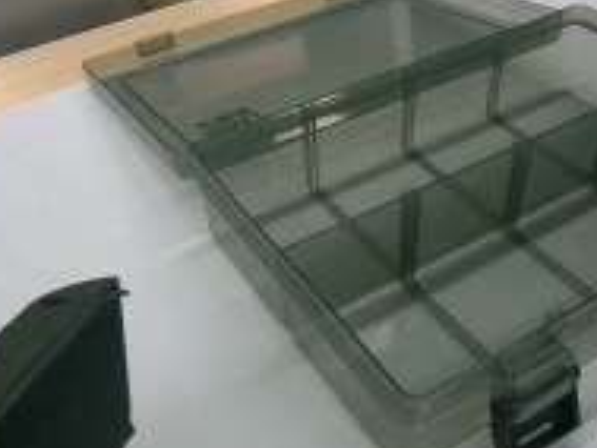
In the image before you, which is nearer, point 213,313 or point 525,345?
point 525,345

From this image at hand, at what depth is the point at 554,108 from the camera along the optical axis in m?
0.323

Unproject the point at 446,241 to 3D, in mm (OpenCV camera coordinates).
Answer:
(54, 6, 247)

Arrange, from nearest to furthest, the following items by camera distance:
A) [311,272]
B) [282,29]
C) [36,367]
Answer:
[36,367]
[311,272]
[282,29]

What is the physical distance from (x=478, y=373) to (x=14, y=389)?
0.127 meters

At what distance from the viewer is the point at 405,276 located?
243 millimetres

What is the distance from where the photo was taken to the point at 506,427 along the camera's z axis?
0.577 ft

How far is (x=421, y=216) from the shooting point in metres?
0.231

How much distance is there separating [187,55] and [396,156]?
138 mm

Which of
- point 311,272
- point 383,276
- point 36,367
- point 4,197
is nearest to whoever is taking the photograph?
point 36,367

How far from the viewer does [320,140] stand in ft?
0.908

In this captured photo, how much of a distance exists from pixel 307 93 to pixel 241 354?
0.158m

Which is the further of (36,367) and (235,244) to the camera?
(235,244)

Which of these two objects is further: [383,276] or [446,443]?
[383,276]

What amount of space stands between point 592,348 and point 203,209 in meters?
0.158

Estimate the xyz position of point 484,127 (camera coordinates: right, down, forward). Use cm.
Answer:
(8.5, -4.4, 31.3)

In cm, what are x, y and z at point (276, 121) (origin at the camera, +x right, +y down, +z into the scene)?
(-0.8, -3.8, 26.1)

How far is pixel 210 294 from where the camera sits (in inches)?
9.84

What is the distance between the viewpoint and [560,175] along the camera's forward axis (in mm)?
262

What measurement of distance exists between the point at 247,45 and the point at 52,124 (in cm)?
11.1

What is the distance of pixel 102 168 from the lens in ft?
1.015

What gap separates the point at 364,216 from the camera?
0.215 m

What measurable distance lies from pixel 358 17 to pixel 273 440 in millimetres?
275
